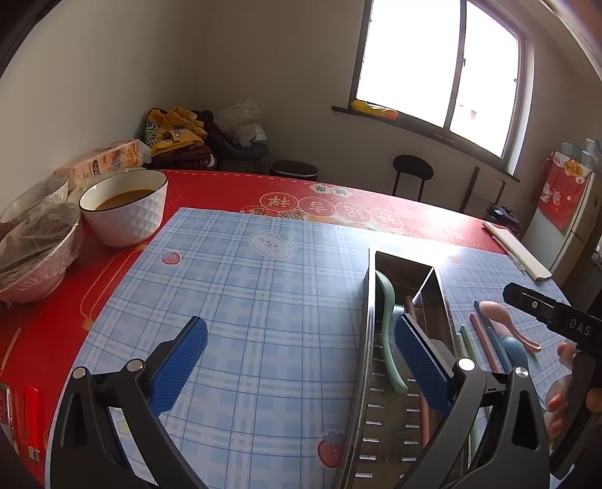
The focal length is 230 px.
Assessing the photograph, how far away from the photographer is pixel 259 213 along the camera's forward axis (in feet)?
1.268

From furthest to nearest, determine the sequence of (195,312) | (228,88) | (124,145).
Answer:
(228,88)
(124,145)
(195,312)

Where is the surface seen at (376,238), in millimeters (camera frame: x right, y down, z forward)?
(130, -19, 374)

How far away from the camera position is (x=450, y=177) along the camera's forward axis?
3.951 ft

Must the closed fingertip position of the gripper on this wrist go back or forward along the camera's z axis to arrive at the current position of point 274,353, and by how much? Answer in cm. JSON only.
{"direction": "forward", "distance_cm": 5.8}

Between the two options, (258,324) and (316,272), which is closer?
(258,324)

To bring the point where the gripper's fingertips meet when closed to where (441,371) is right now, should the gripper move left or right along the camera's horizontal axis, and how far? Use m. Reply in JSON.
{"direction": "right", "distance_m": 0.052}

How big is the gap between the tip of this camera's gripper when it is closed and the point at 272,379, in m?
0.083

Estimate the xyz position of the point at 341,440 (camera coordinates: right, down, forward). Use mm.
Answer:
(31, 143, 129)

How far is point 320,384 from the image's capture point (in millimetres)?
168

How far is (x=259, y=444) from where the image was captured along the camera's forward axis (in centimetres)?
12.1

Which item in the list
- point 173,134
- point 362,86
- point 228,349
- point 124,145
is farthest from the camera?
point 362,86

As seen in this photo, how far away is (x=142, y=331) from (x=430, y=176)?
54.40 inches

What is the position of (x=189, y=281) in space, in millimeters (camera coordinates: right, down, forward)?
(-123, 35, 240)

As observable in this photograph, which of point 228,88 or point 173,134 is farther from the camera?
point 228,88

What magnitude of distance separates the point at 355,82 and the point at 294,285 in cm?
121.6

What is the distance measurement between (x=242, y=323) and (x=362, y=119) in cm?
120.1

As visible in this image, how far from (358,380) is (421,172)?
1.269 metres

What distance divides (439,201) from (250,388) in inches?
61.11

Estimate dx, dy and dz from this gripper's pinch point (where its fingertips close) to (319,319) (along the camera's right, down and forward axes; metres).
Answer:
(0.021, 0.035, 0.096)

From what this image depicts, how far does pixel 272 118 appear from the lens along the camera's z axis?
3.462ft

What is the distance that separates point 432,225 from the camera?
1.521 feet

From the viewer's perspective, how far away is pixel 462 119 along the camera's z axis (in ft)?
3.605

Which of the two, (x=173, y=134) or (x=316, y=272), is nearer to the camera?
(x=316, y=272)

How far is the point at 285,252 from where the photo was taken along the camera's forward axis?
1.009 feet

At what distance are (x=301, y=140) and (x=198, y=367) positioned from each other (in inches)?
46.45

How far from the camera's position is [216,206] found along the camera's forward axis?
0.386 meters
